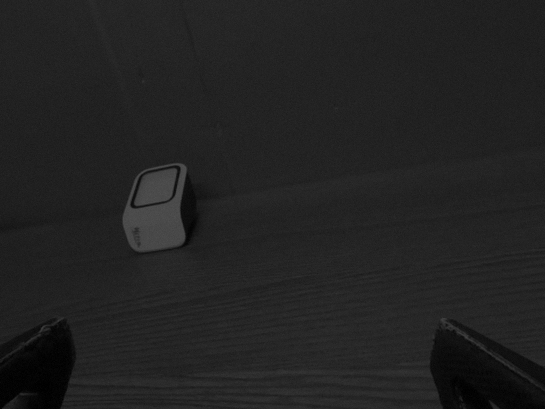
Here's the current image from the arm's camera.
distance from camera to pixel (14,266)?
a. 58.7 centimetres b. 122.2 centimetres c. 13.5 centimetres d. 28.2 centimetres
a
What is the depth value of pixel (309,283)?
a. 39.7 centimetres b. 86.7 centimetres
a
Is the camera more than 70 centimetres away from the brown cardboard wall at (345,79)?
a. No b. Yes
a
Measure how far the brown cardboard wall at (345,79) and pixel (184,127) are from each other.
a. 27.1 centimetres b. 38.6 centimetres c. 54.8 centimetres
a
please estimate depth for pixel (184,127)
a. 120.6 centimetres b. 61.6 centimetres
b
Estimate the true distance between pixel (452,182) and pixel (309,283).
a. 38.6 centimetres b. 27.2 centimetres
b
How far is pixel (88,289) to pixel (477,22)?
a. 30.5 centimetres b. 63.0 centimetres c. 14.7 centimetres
b
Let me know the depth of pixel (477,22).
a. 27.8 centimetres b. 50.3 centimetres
b
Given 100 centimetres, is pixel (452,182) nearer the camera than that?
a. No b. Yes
b
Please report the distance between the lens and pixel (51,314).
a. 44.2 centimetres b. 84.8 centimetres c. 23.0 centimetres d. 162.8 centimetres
a
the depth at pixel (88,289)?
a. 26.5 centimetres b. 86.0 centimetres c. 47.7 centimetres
c
